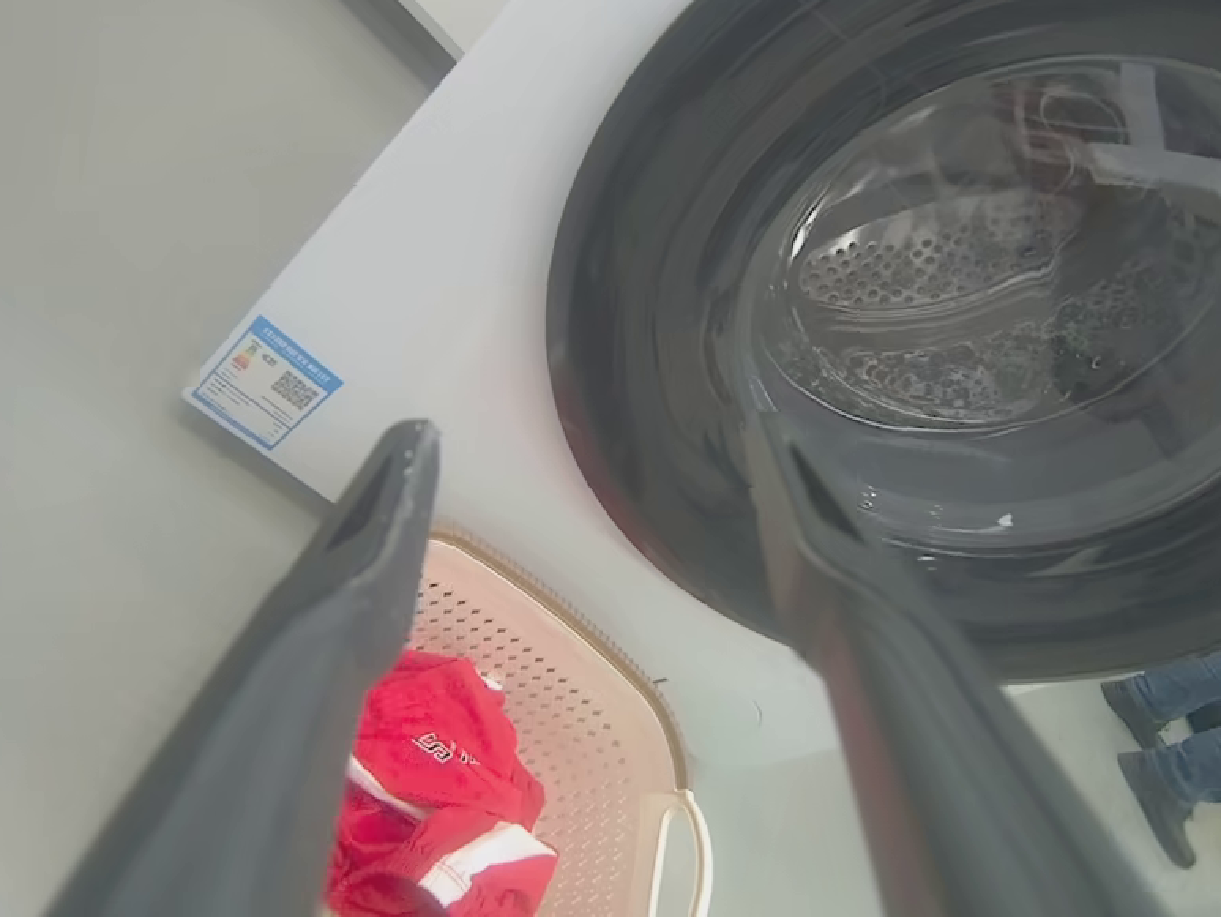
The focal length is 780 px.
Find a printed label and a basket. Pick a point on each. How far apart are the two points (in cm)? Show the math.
Printed label: pixel (264, 390), depth ≈ 52.1 cm
Basket: pixel (600, 741), depth ≈ 56.1 cm
Gap across the image ≈ 34.1 cm
Depth gap = 56.1 - 52.1 = 4.0 cm
Distance = √(gap across the image² + depth gap²) = √(34.1² + 4.0²) = 34.3 cm
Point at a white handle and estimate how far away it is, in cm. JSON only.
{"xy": [685, 808], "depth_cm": 52.2}
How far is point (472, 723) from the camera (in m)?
0.523
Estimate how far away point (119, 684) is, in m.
0.451
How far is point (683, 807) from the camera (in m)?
0.523
